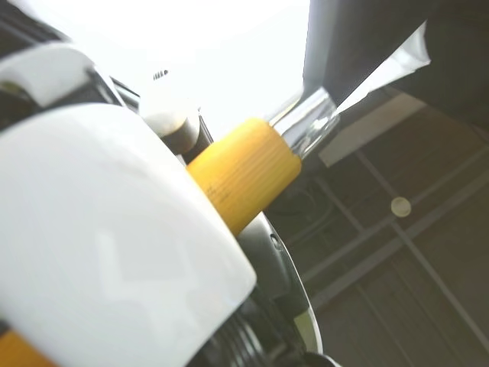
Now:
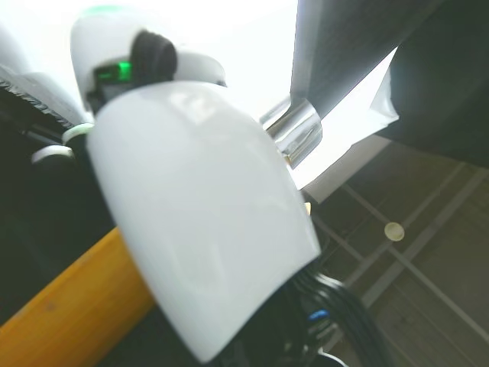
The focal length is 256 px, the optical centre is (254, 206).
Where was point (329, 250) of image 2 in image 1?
[331, 216]
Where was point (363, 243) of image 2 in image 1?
[366, 214]
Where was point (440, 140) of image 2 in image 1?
[475, 104]
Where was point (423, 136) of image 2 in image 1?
[456, 97]
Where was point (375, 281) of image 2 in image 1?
[371, 254]
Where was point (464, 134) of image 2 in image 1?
out of view
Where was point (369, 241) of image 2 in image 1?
[372, 214]
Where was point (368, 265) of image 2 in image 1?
[367, 237]
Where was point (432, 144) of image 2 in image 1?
[464, 109]
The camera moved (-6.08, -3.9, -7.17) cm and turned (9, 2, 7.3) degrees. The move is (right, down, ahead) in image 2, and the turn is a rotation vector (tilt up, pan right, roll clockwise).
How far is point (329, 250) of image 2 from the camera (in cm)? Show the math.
In image 1: (331, 216)
Lens distortion: small
Corrected for the turn = (331, 216) rotated by (-9, -2, -7.3) degrees = (326, 247)
Shift in x = 326 - 329 = -3 px, too small to triangulate
Depth by eye ≈ 239.5 cm
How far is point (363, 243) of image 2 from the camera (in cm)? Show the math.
In image 1: (366, 214)
Lens distortion: small
Corrected for the turn = (366, 214) rotated by (-9, -2, -7.3) degrees = (360, 240)
Shift in x = 360 - 363 = -3 px, too small to triangulate
Depth by eye ≈ 239.0 cm
